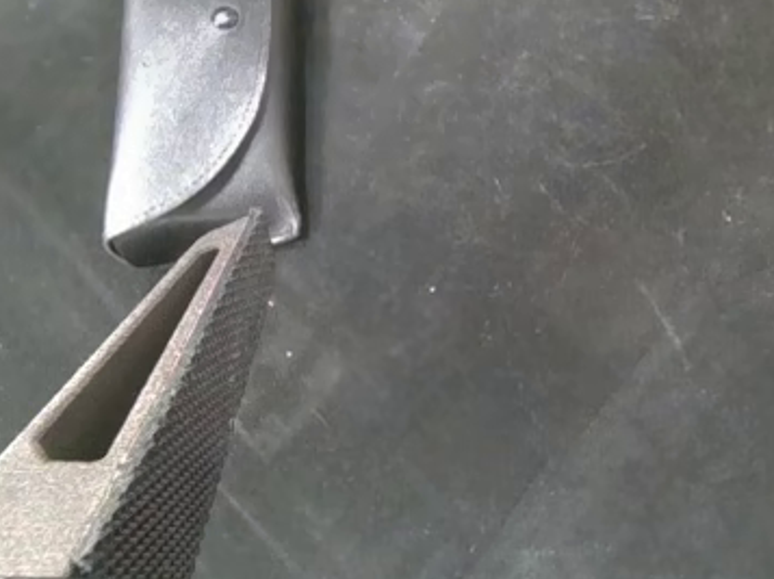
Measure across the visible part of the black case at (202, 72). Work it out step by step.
Actual size ≈ 6.5 cm
Edge pixels: (119, 72), (291, 74)
Size in pixels = √((291 - 119)² + (74 - 72)²) = 172 px
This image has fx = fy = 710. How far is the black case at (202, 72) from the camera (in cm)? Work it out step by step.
Depth = focal length × actual size / size in pixels = 710 × 6.5 / 172 = 26.8 cm
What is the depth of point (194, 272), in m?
0.115
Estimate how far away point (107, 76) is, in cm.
31.3
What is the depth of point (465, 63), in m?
0.274
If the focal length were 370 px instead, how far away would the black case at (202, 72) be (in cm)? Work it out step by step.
Depth = focal length × actual size / size in pixels = 370 × 6.5 / 172 = 14.0 cm
